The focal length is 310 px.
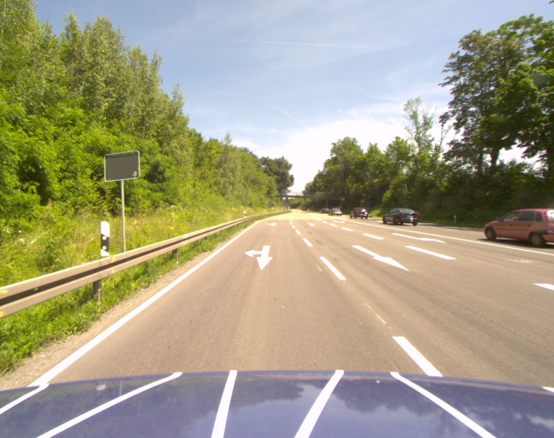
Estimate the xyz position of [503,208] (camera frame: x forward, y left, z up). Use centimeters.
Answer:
(3126, -1966, 93)

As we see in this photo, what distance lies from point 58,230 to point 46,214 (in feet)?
2.38

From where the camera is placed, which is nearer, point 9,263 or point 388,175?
point 9,263

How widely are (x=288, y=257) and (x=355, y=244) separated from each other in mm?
4865

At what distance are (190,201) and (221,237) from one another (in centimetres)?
1214

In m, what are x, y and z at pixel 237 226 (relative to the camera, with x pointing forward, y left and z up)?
(23.44, 3.24, -0.59)

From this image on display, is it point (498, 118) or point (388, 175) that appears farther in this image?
point (388, 175)

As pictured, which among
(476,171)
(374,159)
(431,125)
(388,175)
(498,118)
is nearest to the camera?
(498,118)

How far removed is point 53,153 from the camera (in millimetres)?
10726

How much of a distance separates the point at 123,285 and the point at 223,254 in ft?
18.5

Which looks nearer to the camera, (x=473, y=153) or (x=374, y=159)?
(x=473, y=153)

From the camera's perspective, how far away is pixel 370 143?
2908 inches

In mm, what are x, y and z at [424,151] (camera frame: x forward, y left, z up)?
(51939, -21868, 10382)

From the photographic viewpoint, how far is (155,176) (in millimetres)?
19532

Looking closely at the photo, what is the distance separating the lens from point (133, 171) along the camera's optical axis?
7017 mm

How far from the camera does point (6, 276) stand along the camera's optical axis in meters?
5.82

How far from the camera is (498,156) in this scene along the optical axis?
3464 centimetres

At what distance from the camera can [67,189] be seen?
10792 mm

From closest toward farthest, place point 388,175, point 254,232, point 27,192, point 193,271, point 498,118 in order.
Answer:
point 193,271 < point 27,192 < point 254,232 < point 498,118 < point 388,175

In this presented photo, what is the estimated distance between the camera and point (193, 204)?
91.9 ft

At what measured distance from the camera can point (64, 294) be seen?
3746 mm

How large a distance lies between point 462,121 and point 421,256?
43.1 metres

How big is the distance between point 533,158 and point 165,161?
103 ft
